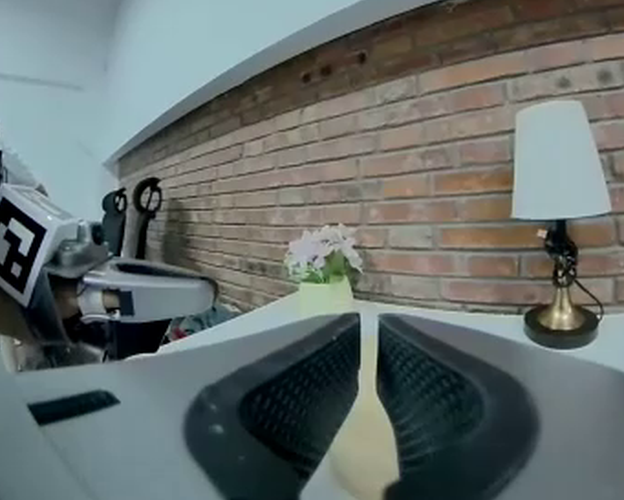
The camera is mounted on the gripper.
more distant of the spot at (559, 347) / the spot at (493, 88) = The spot at (493, 88).
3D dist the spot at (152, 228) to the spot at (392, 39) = 1774 mm.
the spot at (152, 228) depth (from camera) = 1743 mm.
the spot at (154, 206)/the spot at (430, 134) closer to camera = The spot at (430, 134).
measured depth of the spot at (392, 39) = 529 mm.
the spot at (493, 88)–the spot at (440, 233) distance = 336 mm.
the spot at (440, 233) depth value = 570 mm.
